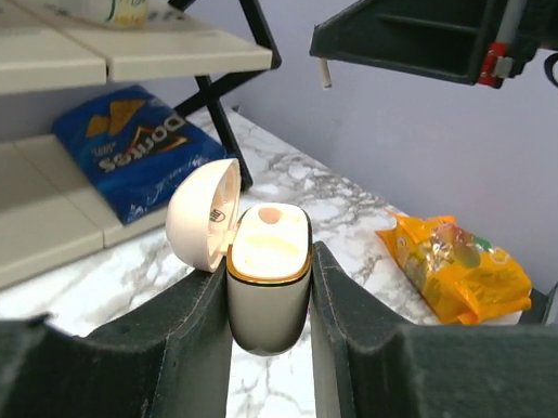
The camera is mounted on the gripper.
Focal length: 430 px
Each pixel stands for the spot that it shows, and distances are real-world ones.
distance from the spot at (532,152) to the spot at (127,211): 60.5 cm
d(the spot at (410,196), the spot at (245,412)): 78.4 cm
the spot at (127,211) z-depth: 52.8 cm
